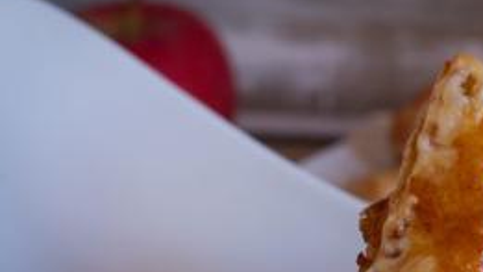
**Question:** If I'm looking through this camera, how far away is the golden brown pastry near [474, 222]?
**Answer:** around 46.2 cm

